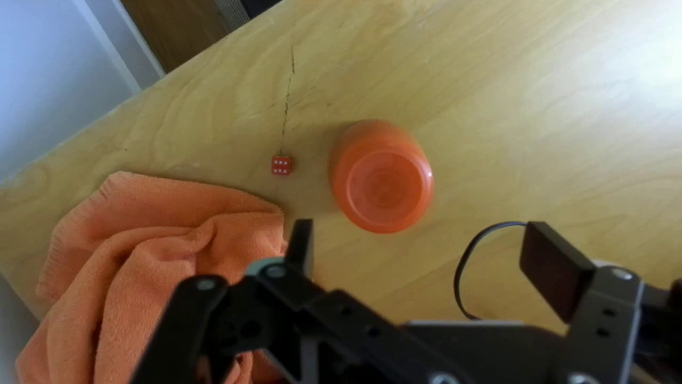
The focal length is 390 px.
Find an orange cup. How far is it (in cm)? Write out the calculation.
Pixel: (380, 168)
Edges: (339, 206), (419, 146)
Size in the image = sqrt((419 - 339)^2 + (206 - 146)^2) = 100 px
Real size ≈ 6.3 cm
Distance from the camera = focal length * real size / size in the image = 390 * 6.3 / 100 = 24.6 cm
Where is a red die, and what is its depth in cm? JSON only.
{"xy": [280, 167], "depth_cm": 32.5}
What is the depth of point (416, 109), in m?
0.328
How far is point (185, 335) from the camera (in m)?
0.089
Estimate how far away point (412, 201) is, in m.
0.246
